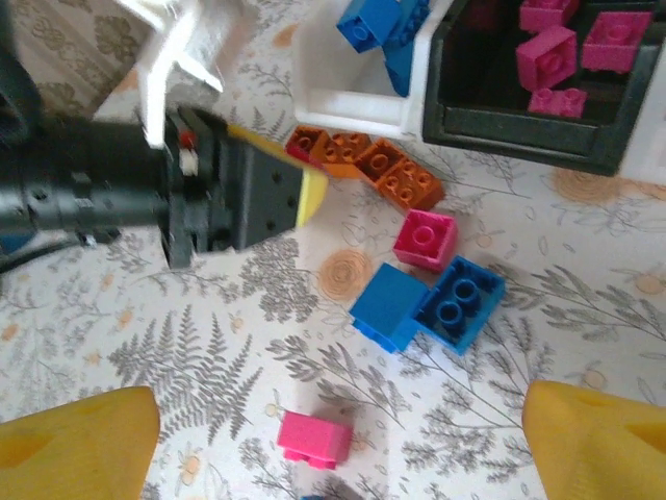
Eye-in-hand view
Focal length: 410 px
- For the surface at (478,175) and the lone pink brick @ (314,438), which is farther from the camera?
= surface at (478,175)
- What depth does the camera see the surface at (560,430) at, in inches?
= 3.2
- For this photo, is the surface at (429,389) or the surface at (154,108) closer to the camera?
= surface at (154,108)
- Guess how far the surface at (304,336) is from the lens. Use inches.
= 11.2
- Work out how far the surface at (131,327) is from the camera's viewpoint. Use inches.
= 14.0
- I want to know how far the surface at (480,92) is from the camera. Use inches.
= 12.3
- The surface at (304,336) and the lone pink brick @ (314,438): distance, in inches?
= 3.1
